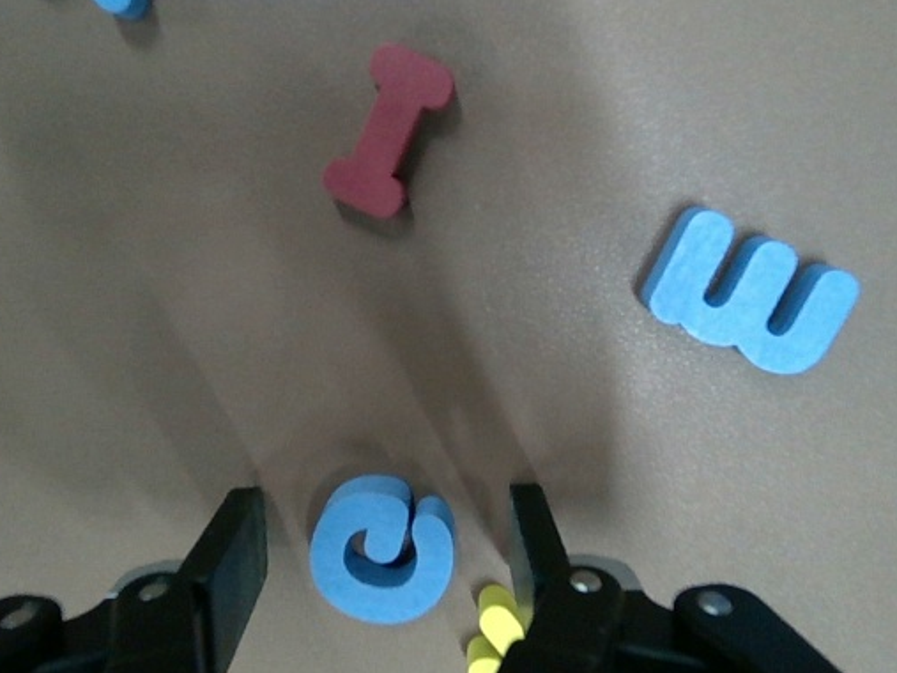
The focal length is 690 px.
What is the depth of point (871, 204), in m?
0.135
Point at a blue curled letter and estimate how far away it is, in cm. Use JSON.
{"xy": [388, 585], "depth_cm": 14.8}
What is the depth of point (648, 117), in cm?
13.5
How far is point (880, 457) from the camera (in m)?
0.145
